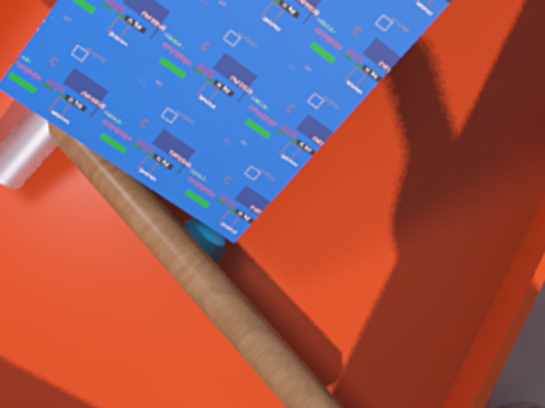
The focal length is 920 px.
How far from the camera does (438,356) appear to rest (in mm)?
583

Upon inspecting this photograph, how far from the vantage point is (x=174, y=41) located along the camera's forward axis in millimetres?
485

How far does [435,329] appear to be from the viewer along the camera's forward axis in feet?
1.92

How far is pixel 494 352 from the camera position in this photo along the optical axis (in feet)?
1.56

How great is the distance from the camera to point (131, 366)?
0.60 meters

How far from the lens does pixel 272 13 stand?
47.6 centimetres

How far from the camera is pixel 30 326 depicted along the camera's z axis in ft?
2.01
